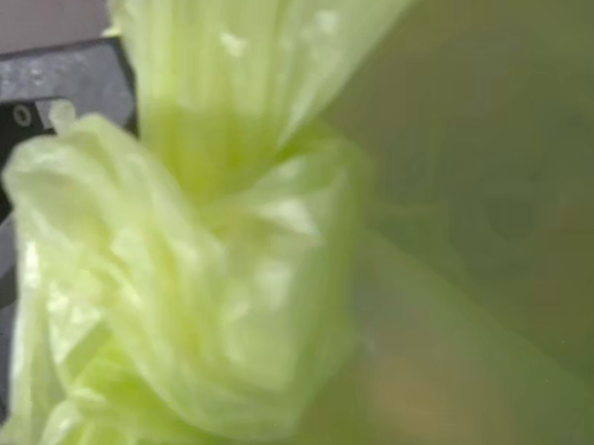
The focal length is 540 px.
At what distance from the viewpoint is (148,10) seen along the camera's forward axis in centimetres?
7.2

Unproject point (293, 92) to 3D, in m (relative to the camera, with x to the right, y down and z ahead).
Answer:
(-0.001, -0.013, 0.065)

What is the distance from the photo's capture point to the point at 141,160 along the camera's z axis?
0.06 metres

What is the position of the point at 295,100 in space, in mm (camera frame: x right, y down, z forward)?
(-1, -13, 65)

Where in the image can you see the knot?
(188,292)

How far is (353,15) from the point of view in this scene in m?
0.06

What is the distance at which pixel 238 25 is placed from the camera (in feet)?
0.22

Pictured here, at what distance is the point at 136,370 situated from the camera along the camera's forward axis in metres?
0.06

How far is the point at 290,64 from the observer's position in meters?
0.07

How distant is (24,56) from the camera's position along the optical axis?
10.2cm

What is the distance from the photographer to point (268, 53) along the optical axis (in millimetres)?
65
